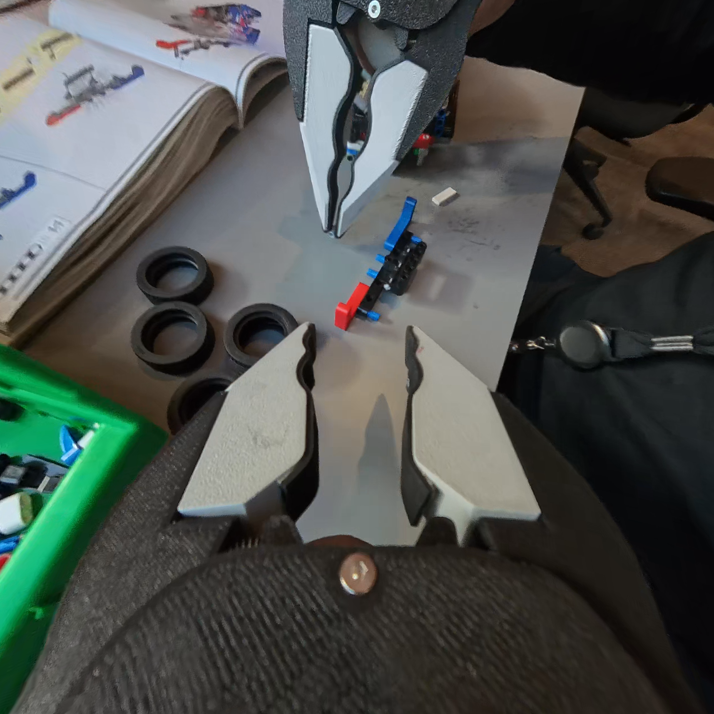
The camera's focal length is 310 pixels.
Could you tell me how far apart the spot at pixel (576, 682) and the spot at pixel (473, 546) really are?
2.7 cm

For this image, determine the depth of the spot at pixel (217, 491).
6.6 cm

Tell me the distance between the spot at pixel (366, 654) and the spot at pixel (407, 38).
22.1 cm

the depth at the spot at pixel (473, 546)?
6.6 cm

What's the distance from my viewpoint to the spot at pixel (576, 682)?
3.9 cm

